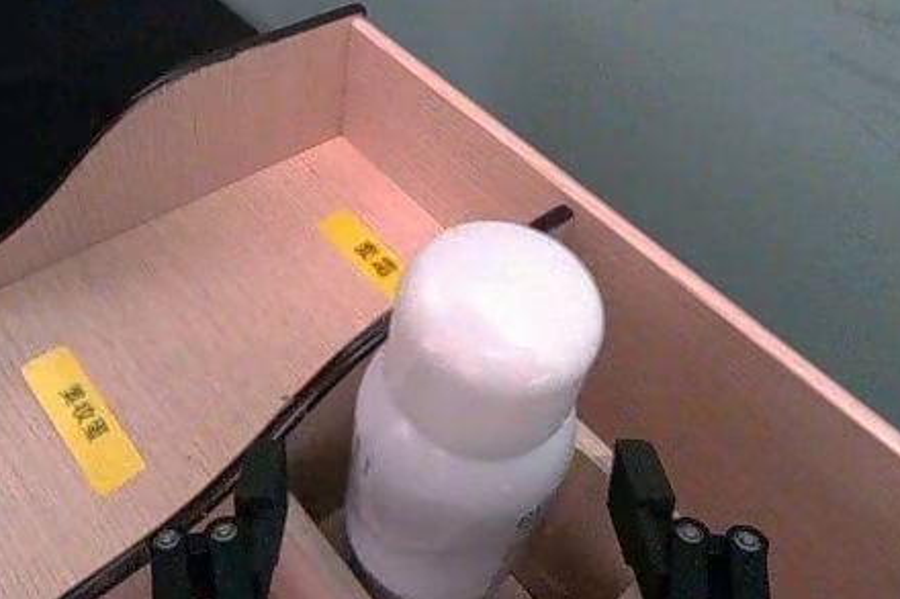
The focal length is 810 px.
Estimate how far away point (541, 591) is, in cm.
23.4
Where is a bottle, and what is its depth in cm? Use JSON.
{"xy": [465, 413], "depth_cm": 13.1}
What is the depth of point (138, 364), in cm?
23.7
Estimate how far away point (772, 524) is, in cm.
22.4
